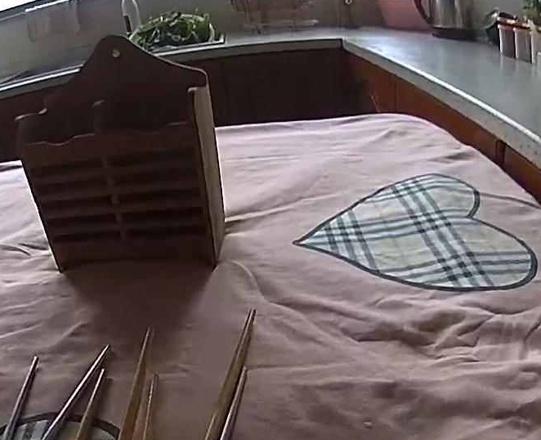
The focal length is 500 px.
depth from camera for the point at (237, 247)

16.6 in

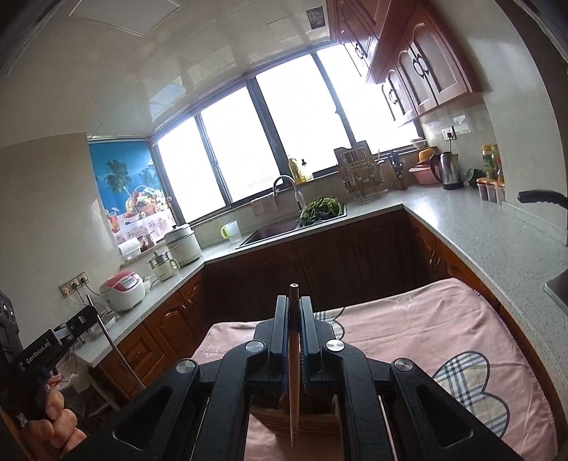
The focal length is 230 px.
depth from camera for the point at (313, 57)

64.9 in

